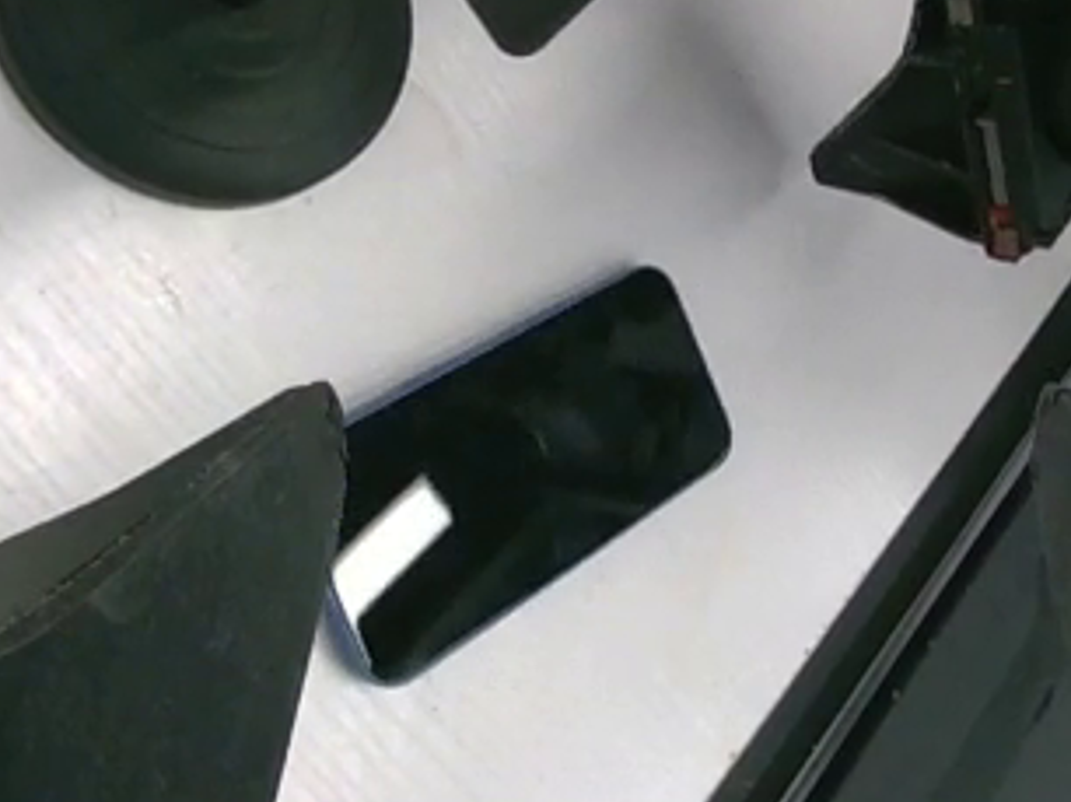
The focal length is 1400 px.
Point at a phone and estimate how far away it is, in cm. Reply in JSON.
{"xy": [495, 474], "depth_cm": 40.4}
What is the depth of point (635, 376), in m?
0.439
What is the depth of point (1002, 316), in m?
0.565
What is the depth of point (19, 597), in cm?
9.1
